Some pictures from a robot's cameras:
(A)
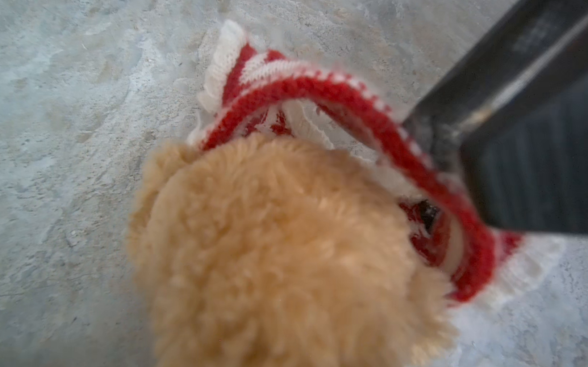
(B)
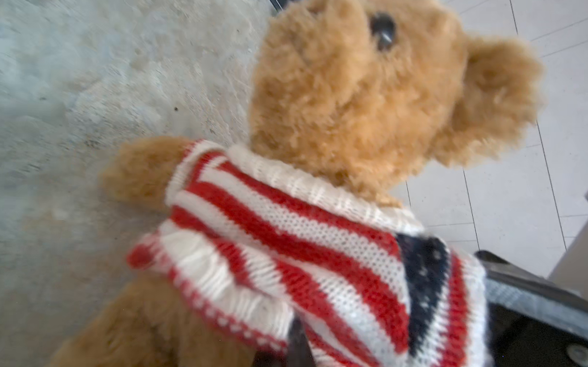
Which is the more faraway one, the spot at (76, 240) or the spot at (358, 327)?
The spot at (76, 240).

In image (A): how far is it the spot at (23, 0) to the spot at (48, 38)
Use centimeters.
Approx. 3.5 cm.

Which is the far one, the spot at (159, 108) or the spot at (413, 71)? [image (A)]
The spot at (413, 71).

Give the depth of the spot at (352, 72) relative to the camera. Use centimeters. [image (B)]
Approx. 9.8 cm.

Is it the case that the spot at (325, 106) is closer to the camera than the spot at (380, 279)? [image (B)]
No.

